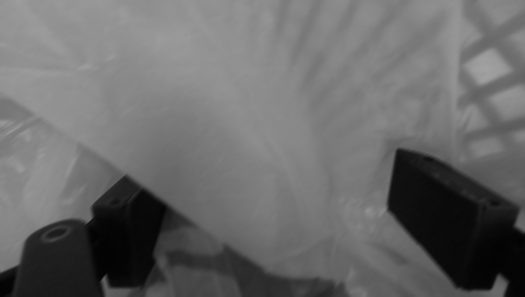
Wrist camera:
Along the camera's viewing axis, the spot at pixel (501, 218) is 0.066 m out.
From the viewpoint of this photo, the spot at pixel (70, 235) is 0.064 m away.
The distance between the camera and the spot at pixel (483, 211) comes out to 0.066 m.
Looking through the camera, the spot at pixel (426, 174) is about 0.085 m away.
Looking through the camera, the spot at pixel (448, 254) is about 0.076 m away.
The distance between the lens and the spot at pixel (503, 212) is 0.065 m.
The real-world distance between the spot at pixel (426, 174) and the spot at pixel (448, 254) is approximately 0.024 m.
